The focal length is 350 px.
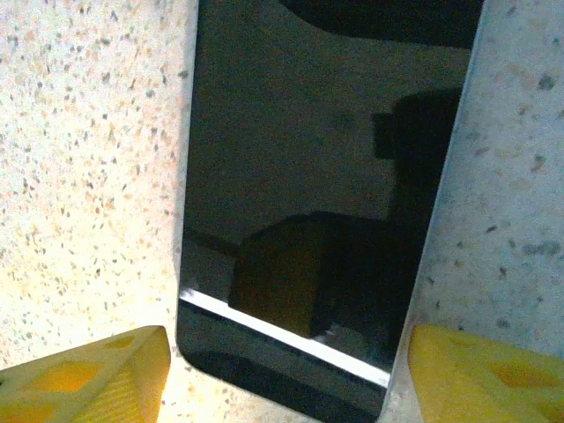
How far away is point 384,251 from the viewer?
0.092 metres

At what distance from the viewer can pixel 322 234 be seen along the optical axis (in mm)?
98

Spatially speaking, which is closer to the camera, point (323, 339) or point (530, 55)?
point (530, 55)

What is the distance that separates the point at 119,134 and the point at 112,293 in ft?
0.204

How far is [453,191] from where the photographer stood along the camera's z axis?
0.088 m

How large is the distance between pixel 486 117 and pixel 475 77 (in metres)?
0.010

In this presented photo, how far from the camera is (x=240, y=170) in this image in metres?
0.104

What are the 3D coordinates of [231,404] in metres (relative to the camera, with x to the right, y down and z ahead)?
(-0.019, 0.068, 0.124)

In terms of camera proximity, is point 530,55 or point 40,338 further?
point 40,338

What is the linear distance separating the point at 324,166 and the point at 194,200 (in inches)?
1.75

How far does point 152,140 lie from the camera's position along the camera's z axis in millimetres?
117

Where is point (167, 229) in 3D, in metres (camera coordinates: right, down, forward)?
(-0.040, 0.005, 0.121)

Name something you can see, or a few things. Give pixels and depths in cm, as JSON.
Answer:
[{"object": "black phone", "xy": [326, 176], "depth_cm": 9.5}]

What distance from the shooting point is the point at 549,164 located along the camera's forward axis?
3.13 inches

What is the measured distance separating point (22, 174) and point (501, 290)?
0.583 feet

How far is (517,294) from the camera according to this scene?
0.283ft

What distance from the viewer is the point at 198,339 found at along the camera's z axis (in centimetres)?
12.2

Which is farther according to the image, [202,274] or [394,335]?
[202,274]
